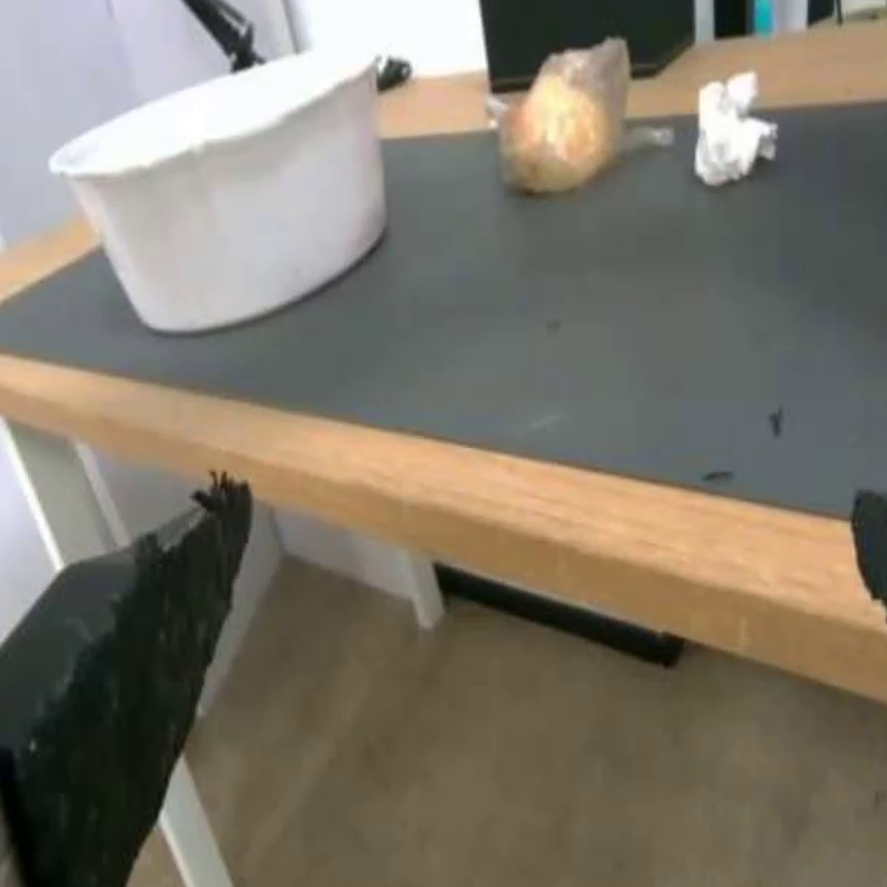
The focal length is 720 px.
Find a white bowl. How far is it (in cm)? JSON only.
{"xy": [225, 180], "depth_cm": 42.1}
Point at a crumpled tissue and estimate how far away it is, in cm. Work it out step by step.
Location: (731, 130)
Opposite edges: (697, 129), (777, 129)
Apparent size = 777 − 697 = 80 px
Real size ≈ 5.5 cm
Distance = focal length × real size ÷ apparent size = 720 × 5.5 ÷ 80 = 49.5 cm
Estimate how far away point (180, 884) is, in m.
1.187
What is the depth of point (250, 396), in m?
0.404
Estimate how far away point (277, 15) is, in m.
1.106
